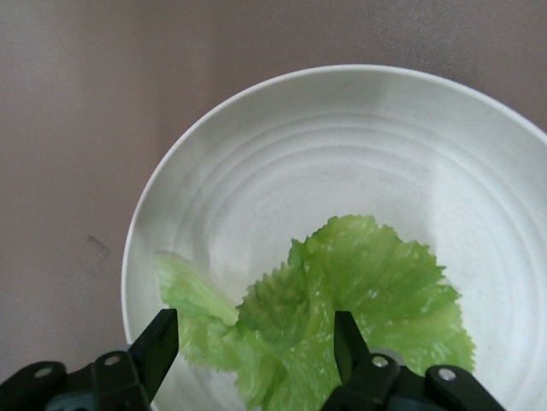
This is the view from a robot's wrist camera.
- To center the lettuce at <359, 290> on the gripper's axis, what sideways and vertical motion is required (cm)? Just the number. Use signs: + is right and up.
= (4.9, 2.6)
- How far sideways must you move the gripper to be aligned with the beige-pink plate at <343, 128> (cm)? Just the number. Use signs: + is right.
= 4.2
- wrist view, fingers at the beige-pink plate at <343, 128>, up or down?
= up
